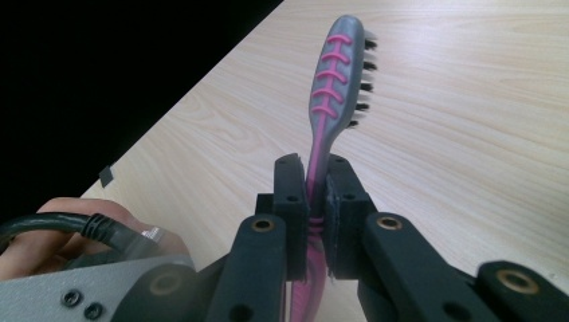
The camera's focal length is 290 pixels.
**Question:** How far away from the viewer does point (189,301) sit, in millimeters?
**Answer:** 53 millimetres

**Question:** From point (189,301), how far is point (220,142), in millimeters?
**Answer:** 347 millimetres

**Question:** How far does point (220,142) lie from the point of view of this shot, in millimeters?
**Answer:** 389 millimetres

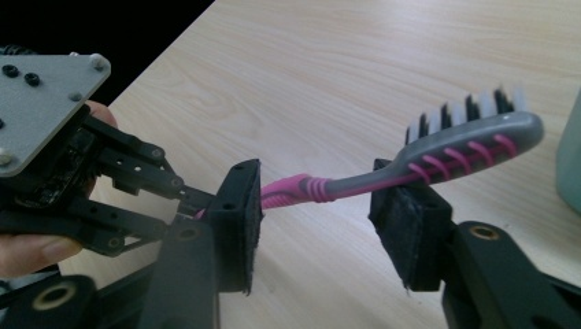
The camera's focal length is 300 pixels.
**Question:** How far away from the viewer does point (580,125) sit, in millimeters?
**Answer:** 142 millimetres

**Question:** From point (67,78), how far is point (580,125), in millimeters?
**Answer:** 230 millimetres

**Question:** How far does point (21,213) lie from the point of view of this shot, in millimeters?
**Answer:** 142 millimetres

